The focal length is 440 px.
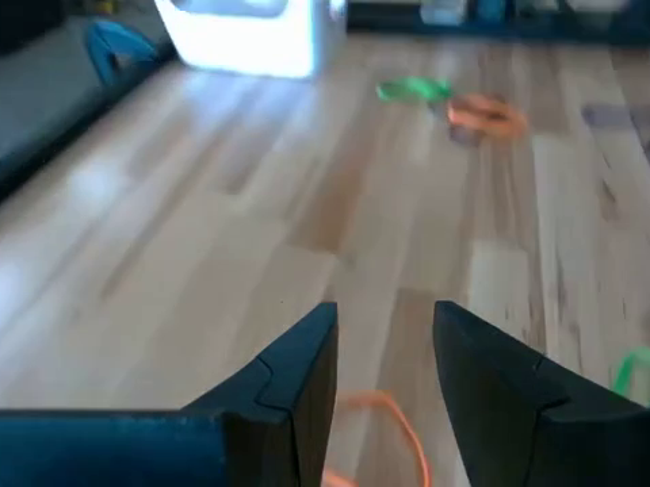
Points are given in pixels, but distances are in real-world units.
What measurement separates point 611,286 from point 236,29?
1.371ft

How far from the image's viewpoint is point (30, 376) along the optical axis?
0.821 ft

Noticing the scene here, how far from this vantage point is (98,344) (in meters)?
0.261

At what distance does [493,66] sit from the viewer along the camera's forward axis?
0.471m

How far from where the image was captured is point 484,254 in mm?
285

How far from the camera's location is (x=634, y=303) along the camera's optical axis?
9.74 inches

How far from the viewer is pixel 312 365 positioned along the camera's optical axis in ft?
0.231

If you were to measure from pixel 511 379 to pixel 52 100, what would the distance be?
2872 mm

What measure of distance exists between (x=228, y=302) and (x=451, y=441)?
151 mm

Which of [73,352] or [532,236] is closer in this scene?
[73,352]

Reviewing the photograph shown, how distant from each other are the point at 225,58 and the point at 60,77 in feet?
8.635

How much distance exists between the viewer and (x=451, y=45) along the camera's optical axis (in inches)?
20.34

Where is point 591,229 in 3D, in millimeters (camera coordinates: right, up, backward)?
(185, 10, -292)

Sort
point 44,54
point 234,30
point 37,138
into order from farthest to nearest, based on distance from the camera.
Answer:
point 44,54 → point 234,30 → point 37,138

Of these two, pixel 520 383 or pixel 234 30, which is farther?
pixel 234 30

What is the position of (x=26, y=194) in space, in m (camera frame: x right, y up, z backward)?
(-0.243, 0.040, -0.370)

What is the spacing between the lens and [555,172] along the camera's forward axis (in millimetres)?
337
